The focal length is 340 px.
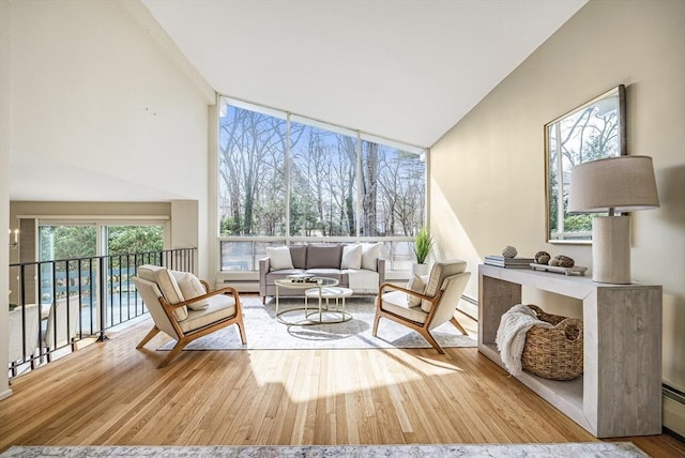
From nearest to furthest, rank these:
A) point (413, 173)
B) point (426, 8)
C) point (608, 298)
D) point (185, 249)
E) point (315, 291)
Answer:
point (608, 298) < point (426, 8) < point (315, 291) < point (185, 249) < point (413, 173)

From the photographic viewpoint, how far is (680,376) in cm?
181

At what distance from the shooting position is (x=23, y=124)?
8.09 ft

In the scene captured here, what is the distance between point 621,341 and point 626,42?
1.84 m

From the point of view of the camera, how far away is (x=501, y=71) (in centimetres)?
348

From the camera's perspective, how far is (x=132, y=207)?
5875 mm

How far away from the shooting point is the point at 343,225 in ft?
21.4

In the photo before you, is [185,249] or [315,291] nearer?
[315,291]

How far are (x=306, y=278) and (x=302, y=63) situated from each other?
9.40ft

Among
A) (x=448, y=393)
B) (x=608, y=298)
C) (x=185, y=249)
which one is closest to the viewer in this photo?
(x=608, y=298)

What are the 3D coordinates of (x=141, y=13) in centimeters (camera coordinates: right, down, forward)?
(-238, -255, 397)

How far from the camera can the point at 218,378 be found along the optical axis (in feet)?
8.50

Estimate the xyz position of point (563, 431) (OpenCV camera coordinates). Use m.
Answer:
(1.24, 1.14, 1.89)

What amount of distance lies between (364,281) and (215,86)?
4373mm

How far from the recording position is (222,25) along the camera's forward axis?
13.4 ft

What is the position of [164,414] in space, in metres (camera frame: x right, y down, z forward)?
(-1.11, 1.15, 2.08)

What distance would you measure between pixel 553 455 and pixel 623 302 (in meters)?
0.89

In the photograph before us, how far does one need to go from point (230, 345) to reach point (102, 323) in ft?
4.70

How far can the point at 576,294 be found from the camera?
2.01m

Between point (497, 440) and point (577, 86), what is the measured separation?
2.55 m

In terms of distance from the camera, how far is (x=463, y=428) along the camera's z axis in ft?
6.31

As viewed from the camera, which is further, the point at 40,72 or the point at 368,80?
the point at 368,80

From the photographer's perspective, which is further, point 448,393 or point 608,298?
point 448,393
